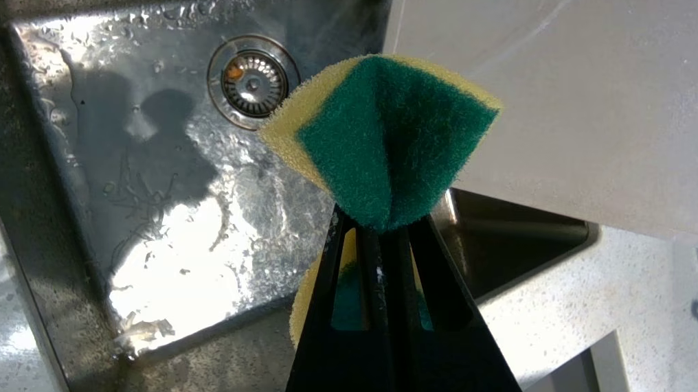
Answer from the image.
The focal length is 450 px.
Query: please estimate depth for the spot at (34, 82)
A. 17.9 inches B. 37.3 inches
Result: A. 17.9 inches
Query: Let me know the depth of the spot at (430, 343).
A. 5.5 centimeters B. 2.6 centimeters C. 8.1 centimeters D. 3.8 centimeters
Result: C. 8.1 centimeters
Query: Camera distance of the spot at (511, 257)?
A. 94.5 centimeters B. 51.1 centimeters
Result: B. 51.1 centimeters
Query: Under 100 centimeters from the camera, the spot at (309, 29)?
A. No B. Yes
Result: B. Yes
